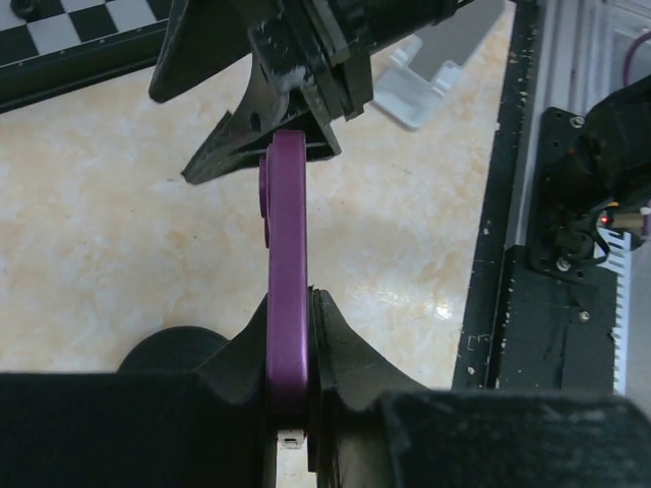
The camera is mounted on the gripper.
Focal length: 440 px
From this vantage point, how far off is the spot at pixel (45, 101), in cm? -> 39.7
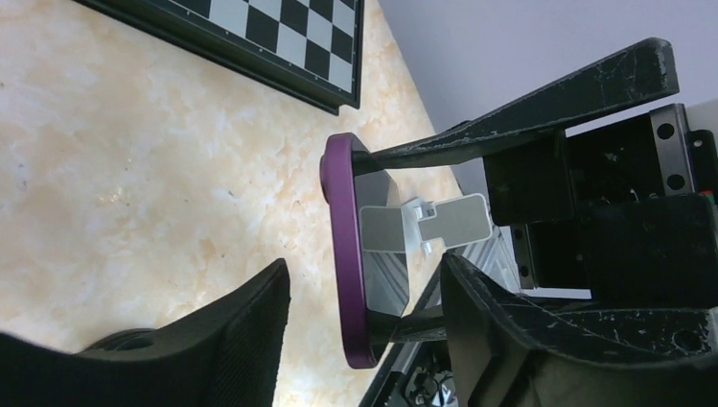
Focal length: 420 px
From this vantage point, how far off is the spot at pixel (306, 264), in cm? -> 46.6
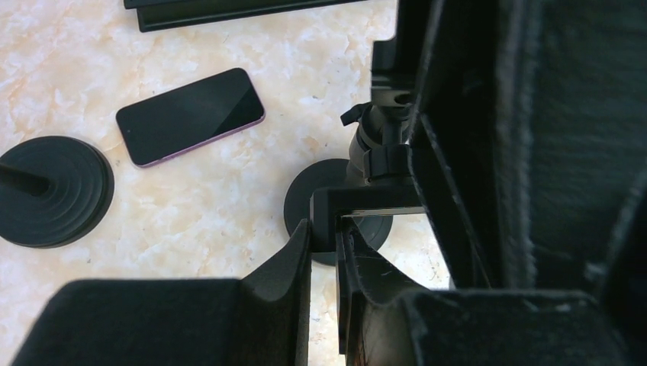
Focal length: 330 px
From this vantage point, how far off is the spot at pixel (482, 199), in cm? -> 6.9
